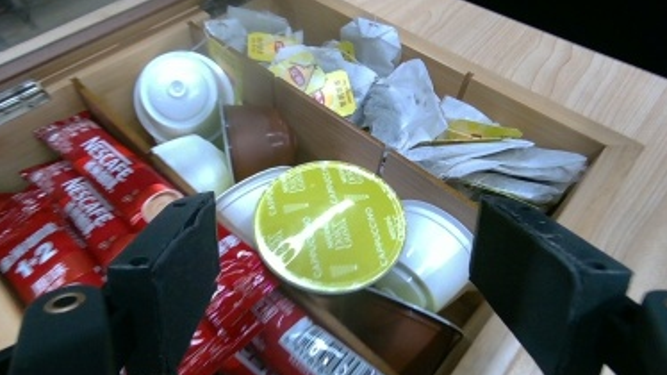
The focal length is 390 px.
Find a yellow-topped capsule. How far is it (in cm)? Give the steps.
Position in the image: (329, 225)
Endpoints: (254, 226), (405, 226)
Size in the image = 405 − 254 = 151 px
Physical size ≈ 5.1 cm
Distance from the camera = focal length × physical size ÷ size in the image = 390 × 5.1 ÷ 151 = 13.2 cm
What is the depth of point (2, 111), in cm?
17.6
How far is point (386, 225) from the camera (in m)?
0.130
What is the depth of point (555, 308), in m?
0.066
